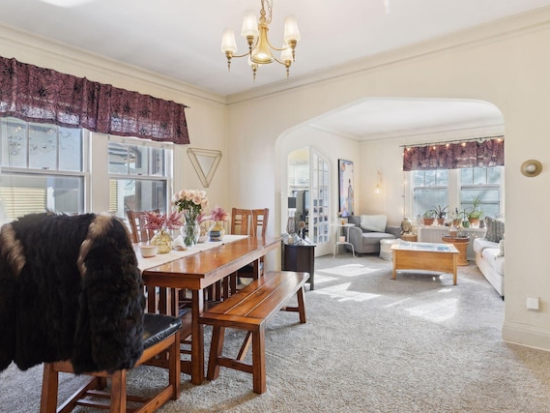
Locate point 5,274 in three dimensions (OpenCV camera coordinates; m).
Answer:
(-1.21, 0.30, 1.44)

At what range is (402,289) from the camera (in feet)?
13.8

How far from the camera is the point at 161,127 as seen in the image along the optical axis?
3943 mm

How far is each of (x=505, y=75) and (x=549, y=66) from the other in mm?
280

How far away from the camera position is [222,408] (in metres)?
1.83

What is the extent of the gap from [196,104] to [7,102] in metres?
2.14

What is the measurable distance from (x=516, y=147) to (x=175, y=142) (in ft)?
11.7

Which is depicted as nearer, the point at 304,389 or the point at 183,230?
the point at 304,389

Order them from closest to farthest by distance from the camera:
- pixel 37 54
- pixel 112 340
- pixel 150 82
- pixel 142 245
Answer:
1. pixel 112 340
2. pixel 142 245
3. pixel 37 54
4. pixel 150 82

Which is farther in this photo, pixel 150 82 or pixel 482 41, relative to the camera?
pixel 150 82

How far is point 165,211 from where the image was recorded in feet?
13.8

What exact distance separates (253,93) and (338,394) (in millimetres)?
3749

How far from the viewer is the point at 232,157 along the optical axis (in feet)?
15.7

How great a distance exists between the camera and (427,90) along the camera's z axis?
3109 millimetres

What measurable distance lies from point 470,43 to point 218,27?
221 centimetres

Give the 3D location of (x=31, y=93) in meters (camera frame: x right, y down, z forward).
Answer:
(-2.17, -1.01, 2.86)

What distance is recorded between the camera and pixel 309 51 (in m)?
3.31

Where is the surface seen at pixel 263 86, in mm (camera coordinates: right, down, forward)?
(-156, -1602, 4327)

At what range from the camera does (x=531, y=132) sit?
2584 millimetres

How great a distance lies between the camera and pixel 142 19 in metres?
2.71

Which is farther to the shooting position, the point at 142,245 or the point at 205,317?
the point at 142,245

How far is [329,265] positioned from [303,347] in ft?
10.8

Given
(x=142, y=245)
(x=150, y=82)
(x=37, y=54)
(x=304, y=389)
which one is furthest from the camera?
(x=150, y=82)
